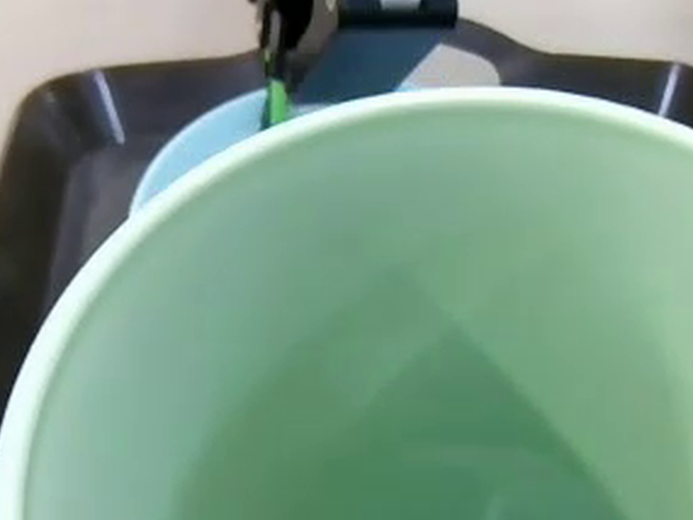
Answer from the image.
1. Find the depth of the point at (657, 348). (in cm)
Depth: 11.6 cm.
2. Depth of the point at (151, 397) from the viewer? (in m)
It's about 0.104 m away.
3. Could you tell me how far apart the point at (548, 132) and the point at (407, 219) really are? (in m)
Around 0.022 m.
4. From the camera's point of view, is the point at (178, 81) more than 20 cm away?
yes
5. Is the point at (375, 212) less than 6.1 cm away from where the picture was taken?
no
